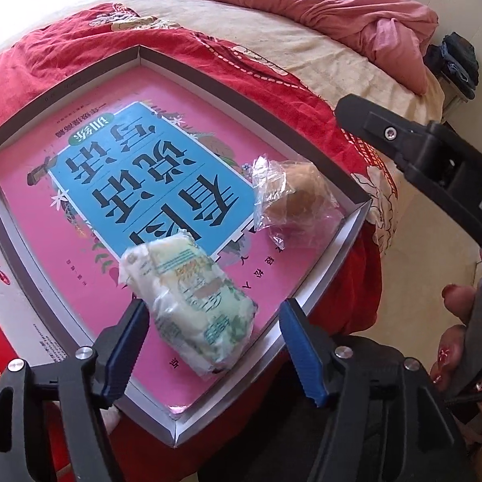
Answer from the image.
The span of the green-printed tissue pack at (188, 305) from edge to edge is 5 cm.
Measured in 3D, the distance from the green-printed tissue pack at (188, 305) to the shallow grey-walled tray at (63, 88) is 26 cm.
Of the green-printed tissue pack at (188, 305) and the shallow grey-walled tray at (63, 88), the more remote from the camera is the shallow grey-walled tray.
